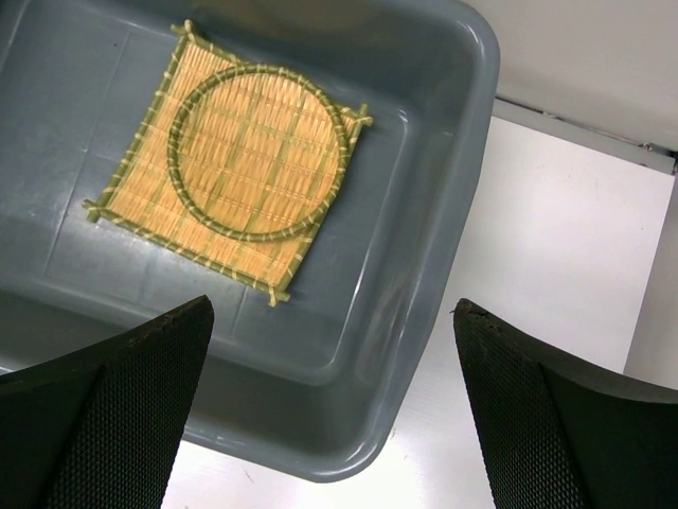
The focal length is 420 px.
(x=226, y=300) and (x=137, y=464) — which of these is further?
(x=226, y=300)

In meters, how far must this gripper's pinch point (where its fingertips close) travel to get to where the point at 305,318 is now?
0.294

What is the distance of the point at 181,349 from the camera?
0.121 m

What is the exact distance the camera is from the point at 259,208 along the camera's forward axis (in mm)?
419

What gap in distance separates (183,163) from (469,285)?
0.326m

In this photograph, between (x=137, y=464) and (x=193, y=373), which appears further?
(x=193, y=373)

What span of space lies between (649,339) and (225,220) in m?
0.483

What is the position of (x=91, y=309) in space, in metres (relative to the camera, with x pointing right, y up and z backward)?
(-0.263, -0.059, -0.421)

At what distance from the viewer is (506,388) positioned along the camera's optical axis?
0.098 metres

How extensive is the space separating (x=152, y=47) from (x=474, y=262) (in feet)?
1.360

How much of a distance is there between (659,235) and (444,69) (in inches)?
12.92

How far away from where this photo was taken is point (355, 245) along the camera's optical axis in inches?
17.34

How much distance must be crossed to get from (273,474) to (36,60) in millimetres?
501

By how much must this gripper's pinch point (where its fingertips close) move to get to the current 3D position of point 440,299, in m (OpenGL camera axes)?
(0.073, -0.016, -0.157)

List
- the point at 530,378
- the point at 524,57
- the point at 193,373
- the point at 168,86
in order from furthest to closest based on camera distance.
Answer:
1. the point at 168,86
2. the point at 524,57
3. the point at 193,373
4. the point at 530,378

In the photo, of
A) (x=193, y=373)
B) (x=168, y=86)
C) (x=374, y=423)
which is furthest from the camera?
(x=168, y=86)

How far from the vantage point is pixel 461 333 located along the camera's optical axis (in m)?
0.137

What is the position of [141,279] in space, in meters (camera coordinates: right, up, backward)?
(-0.214, -0.029, -0.429)

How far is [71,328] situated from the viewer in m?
0.379

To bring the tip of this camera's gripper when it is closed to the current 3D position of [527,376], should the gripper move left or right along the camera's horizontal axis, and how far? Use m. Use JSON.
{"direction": "right", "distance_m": 0.043}

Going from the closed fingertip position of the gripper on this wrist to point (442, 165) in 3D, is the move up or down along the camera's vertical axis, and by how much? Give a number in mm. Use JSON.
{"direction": "up", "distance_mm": 86}

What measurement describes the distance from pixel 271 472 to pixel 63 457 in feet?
1.374

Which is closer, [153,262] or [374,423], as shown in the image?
[374,423]

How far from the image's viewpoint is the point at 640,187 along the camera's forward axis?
47.0 centimetres

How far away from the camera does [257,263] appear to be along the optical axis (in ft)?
1.389

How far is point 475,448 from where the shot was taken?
1.482 ft

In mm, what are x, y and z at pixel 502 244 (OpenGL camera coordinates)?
(171, 8, -460)
